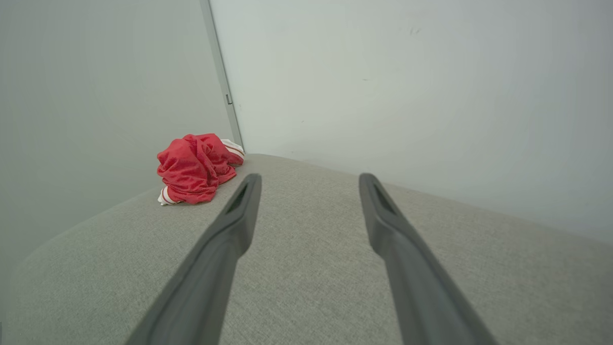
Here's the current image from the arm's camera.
Estimate the camera's range to the garment at pixel [196, 166]. Tell me briefly.
The garment at pixel [196, 166] sits about 427 millimetres away.
What distance separates the spot at [232, 89] from the camera? Tell me briefly.
I'd estimate 889 millimetres.
Estimate the distance from the camera to the spot at [583, 105]. Tell me briefly.
Its depth is about 347 millimetres.
whether the spot at [573, 3] is farther from the viewer than the spot at [402, 146]
Write 1 for yes and 0 for no.
0
Report the depth value at the spot at [160, 51]. Tell me briefly.
Around 703 millimetres.
What's farther from the viewpoint: the spot at [358, 24] or the spot at [275, 120]? Tell me briefly.
That's the spot at [275, 120].
Find the distance between the spot at [232, 89] and the garment at pixel [196, 166]. Tell me briefly.
approx 552 millimetres
Estimate the real-world distance between the spot at [573, 3] and the spot at [275, 120]. Tell me briefly.
About 684 millimetres, straight-line.
